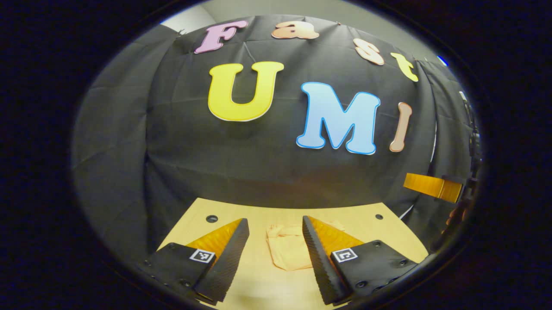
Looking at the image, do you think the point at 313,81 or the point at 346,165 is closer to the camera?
the point at 313,81

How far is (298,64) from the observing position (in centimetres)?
54.3

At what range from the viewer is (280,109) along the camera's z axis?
624 mm

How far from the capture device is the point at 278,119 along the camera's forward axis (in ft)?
2.084

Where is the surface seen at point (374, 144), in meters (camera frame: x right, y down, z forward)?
(0.552, -0.083, 0.621)

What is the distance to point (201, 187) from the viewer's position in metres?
0.707

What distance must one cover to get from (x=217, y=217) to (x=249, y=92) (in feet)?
2.477

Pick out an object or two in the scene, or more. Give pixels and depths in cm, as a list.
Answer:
- shirt [286, 252]: 44.5 cm

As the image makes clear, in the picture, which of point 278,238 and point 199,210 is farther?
point 199,210

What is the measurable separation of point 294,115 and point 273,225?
2.066 ft

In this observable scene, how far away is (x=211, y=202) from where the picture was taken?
74.5cm

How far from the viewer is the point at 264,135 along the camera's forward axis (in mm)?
653

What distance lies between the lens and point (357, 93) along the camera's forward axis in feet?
1.795

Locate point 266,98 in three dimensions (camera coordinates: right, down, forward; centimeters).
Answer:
(-4.5, -32.0, 60.0)

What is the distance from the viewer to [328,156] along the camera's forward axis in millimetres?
667

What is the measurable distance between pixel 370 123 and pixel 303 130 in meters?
0.370

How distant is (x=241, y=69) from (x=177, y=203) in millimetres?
1033
